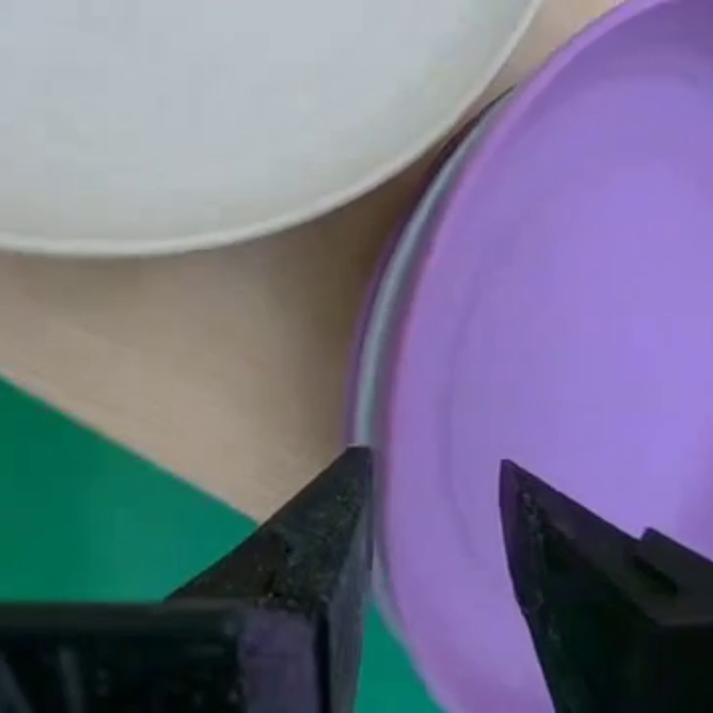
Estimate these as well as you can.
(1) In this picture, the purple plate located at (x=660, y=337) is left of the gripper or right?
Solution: Right.
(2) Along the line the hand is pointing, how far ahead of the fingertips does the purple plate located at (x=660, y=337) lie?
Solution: 106 mm.
